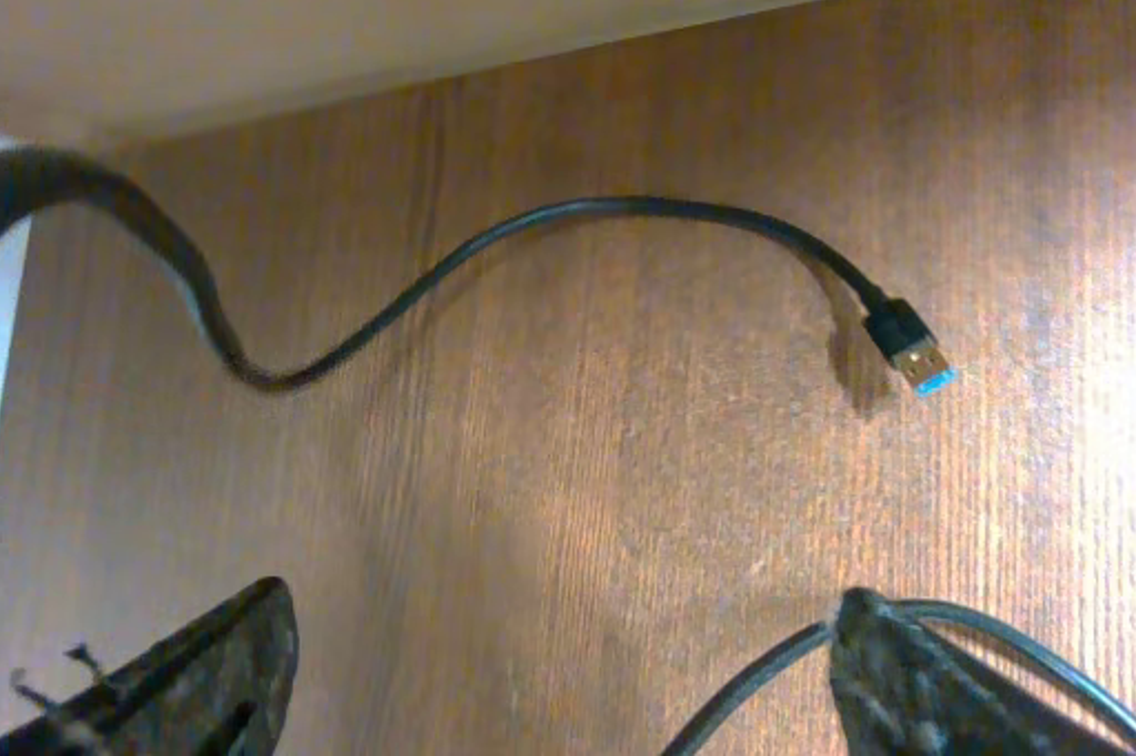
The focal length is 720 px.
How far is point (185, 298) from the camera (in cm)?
45.0
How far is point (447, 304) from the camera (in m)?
0.342
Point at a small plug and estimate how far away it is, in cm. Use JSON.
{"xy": [899, 333], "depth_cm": 22.8}
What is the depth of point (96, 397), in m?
0.485
